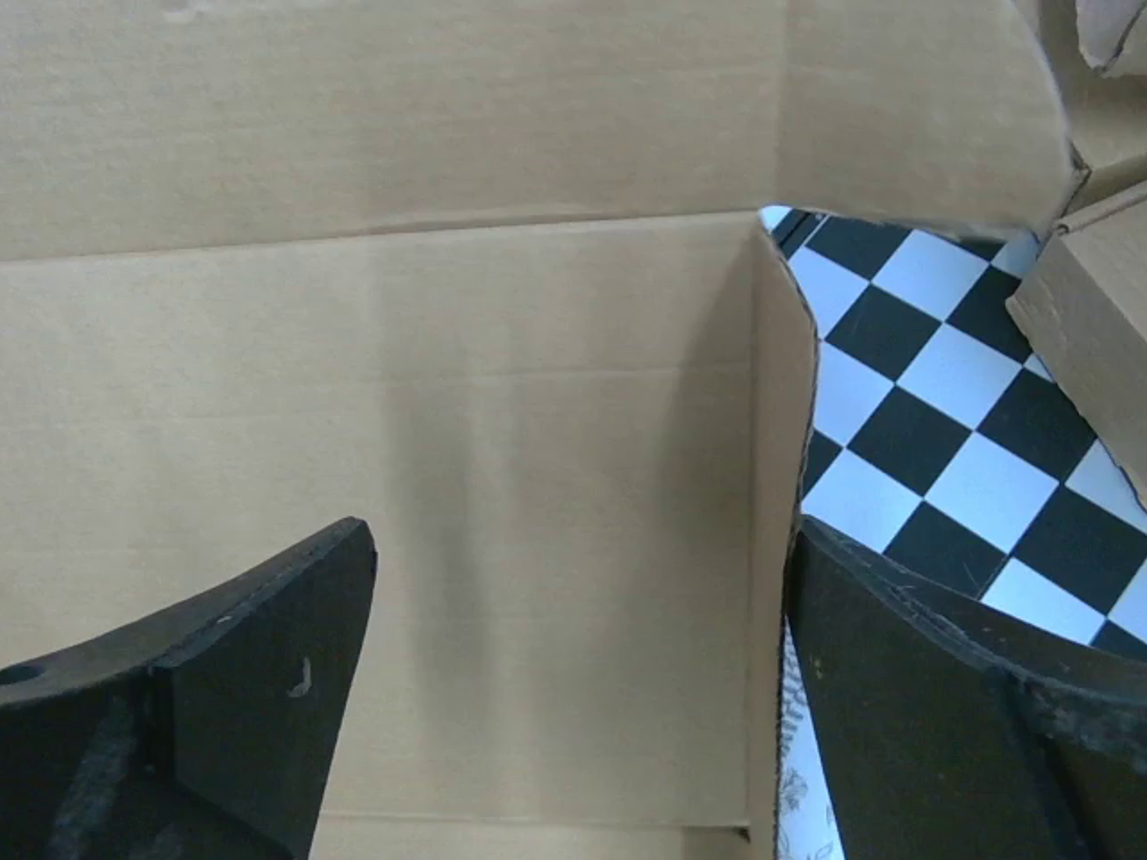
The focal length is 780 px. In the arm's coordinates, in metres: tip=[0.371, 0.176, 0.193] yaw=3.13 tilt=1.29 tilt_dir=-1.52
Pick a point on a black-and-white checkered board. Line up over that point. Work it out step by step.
Black-and-white checkered board: at (965, 475)
Going straight down, the gripper lands at: (619, 591)
Offset right in the image: about 0.118 m
Offset up in the image: about 0.063 m
Image right, in the arm's axes = (cos(yaw), sin(yaw)) = (cos(3.13), sin(3.13)) = (-1.000, 0.012)
Image up, in the arm's axes = (-sin(yaw), cos(yaw)) = (-0.012, -1.000)
Move = offset right * image right + offset up * image up = 0.118 * (-1.000, 0.012) + 0.063 * (-0.012, -1.000) = (-0.119, -0.062) m
New position = tip + move = (0.371, 0.176) + (-0.119, -0.062) = (0.252, 0.114) m
Distance to move = sqrt((-0.119)^2 + (-0.062)^2) = 0.134 m
Lined up before moving (within 0.02 m)? 0.134 >= 0.02, so no
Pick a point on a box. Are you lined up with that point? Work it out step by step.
Box: at (284, 264)
Going straight down, the gripper lands at: (619, 591)
Offset right in the image: about -0.063 m
Offset up in the image: about 0.061 m
Image right, in the arm's axes = (cos(yaw), sin(yaw)) = (cos(3.13), sin(3.13)) = (-1.000, 0.012)
Image up, in the arm's axes = (-sin(yaw), cos(yaw)) = (-0.012, -1.000)
Move = offset right * image right + offset up * image up = -0.063 * (-1.000, 0.012) + 0.061 * (-0.012, -1.000) = (0.062, -0.062) m
New position = tip + move = (0.371, 0.176) + (0.062, -0.062) = (0.433, 0.114) m
Distance to move = sqrt(0.062^2 + (-0.062)^2) = 0.088 m
Lined up (within 0.02 m)? 0.088 >= 0.02, so no
